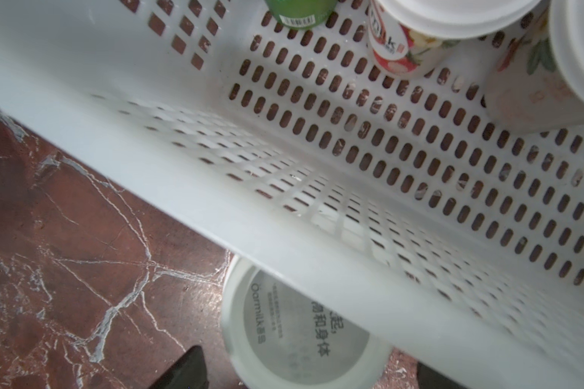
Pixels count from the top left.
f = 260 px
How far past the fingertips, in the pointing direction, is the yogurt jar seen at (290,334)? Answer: 12 millimeters
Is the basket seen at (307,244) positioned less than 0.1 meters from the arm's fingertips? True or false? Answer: true
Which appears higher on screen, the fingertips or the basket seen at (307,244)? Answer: the basket seen at (307,244)
